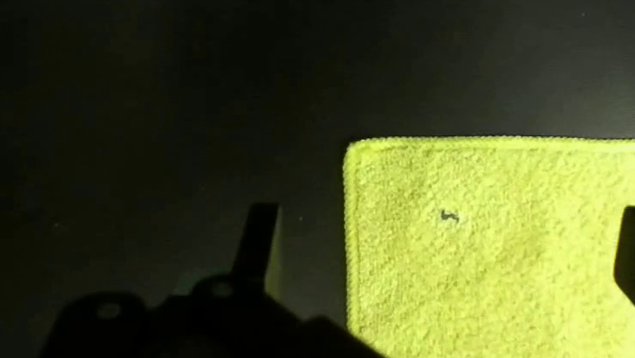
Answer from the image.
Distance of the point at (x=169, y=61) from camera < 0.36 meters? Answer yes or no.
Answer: yes
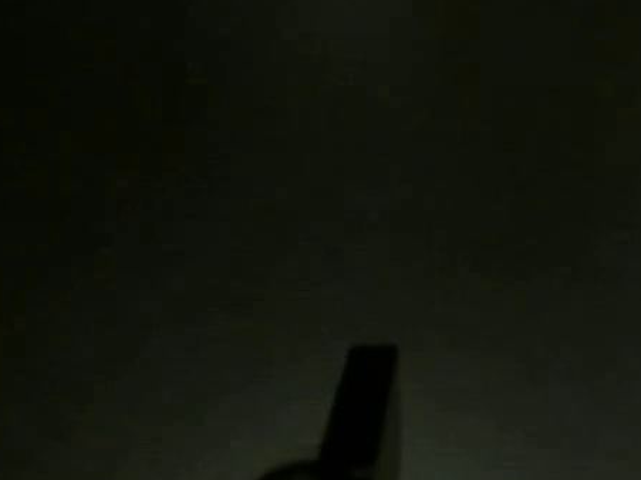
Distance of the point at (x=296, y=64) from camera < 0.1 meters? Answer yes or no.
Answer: no
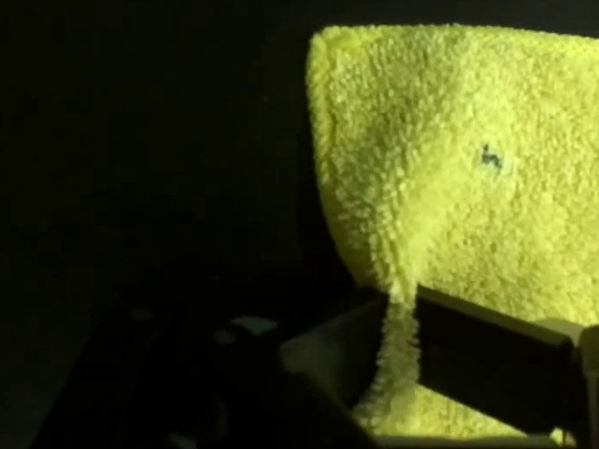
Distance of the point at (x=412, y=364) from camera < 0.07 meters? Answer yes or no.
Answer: no
